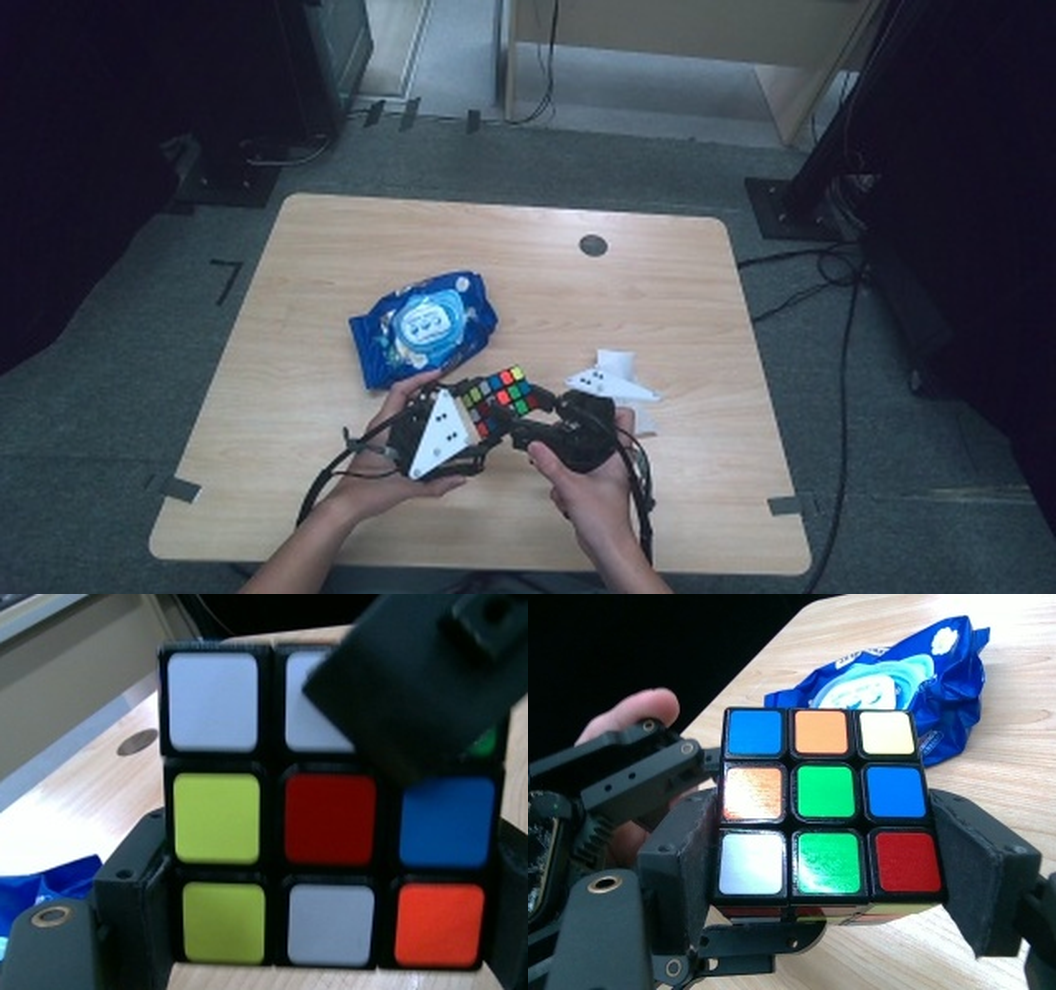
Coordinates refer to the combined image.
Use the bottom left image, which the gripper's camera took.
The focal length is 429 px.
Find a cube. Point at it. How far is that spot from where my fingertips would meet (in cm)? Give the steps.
Where the fingertips would meet: pixel (309, 854), depth ≈ 11.4 cm
Cube: pixel (330, 831), depth ≈ 7.5 cm
Forward = object depth - fingertip depth = 7.5 - 11.4 = -3.9 cm
Right of the fingertips ≈ 0.0 cm
Down from the fingertips ≈ -0.7 cm
Distance = √(forward² + right² + down²) = √((-3.9)² + 0.0² + (-0.7)²) = 4.0 cm
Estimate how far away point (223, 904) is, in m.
0.080
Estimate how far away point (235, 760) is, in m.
0.074
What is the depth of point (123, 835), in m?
0.333
